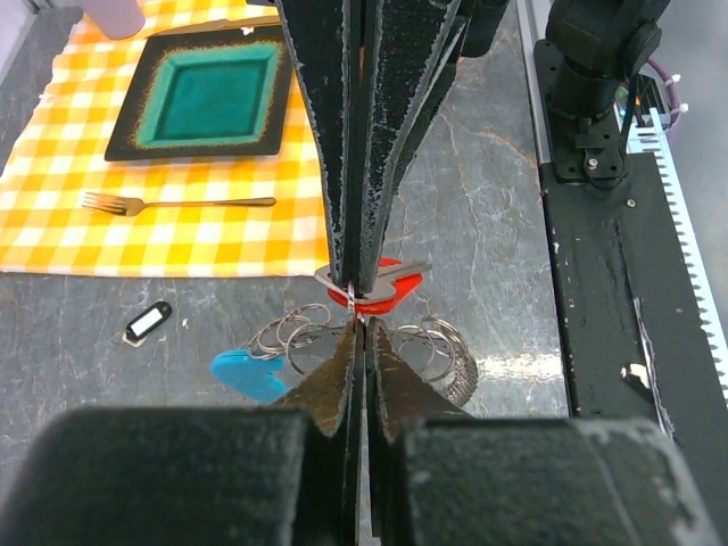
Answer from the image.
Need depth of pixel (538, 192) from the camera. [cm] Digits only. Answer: 45.0
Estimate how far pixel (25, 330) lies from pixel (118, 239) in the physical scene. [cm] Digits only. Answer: 12.7
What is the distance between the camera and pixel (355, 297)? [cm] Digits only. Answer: 13.6
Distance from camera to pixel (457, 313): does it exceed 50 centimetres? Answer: no
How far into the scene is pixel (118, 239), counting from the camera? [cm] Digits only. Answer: 47.5
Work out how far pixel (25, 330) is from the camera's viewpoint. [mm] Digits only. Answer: 449
